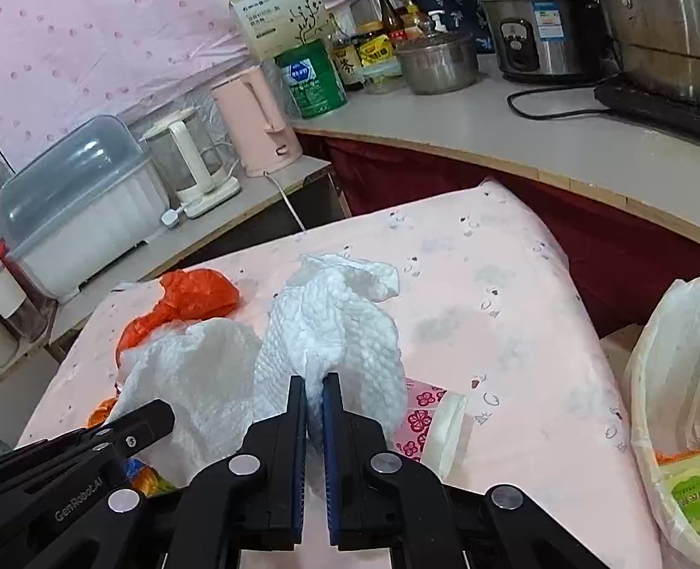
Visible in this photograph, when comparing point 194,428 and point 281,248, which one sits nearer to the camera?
point 194,428

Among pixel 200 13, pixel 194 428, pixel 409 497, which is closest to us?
pixel 409 497

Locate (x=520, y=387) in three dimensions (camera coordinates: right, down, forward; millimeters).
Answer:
(118, 69, 242)

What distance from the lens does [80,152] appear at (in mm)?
668

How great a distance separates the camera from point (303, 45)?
80.1 cm

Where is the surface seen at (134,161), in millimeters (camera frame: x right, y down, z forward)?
(-442, -259, 691)

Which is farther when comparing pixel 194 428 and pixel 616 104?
pixel 616 104

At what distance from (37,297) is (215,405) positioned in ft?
2.66

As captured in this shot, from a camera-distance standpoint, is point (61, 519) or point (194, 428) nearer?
point (61, 519)

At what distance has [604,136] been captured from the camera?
407 millimetres

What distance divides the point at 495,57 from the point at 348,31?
1.558 feet

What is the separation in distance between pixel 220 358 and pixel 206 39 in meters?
0.98

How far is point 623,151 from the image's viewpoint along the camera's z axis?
368mm

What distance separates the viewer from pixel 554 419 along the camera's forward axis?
21.3 centimetres

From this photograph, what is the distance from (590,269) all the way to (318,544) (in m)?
0.53

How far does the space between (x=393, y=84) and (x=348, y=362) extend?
0.91m

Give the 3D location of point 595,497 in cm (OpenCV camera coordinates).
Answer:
(14.3, 11.8, 16.4)

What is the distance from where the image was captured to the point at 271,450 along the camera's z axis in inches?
3.33

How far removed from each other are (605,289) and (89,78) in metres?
1.17

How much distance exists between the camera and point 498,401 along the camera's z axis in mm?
241

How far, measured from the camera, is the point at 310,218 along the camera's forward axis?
81.9 cm

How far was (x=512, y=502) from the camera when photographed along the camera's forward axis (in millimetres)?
64

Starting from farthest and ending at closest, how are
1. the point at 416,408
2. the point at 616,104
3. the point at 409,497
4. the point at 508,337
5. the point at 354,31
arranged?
the point at 354,31 > the point at 616,104 > the point at 508,337 > the point at 416,408 > the point at 409,497
